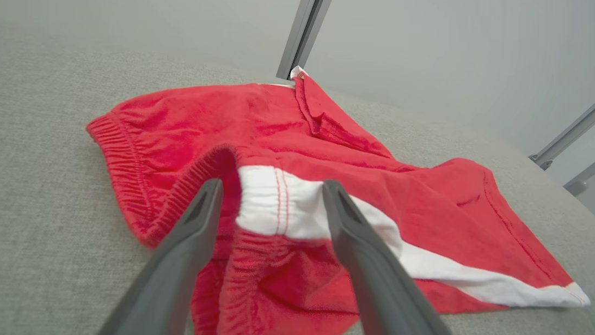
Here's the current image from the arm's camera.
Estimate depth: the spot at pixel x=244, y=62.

623 mm.

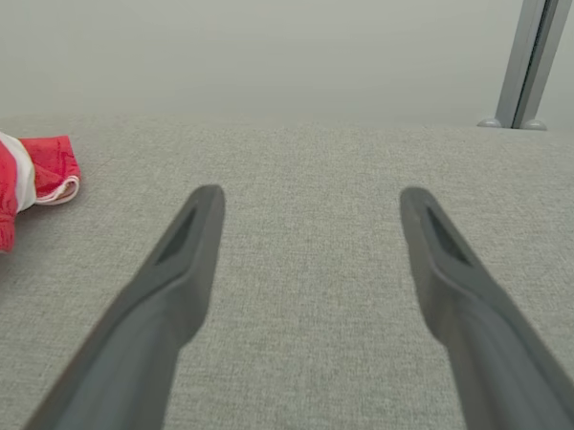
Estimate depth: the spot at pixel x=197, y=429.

195 mm.

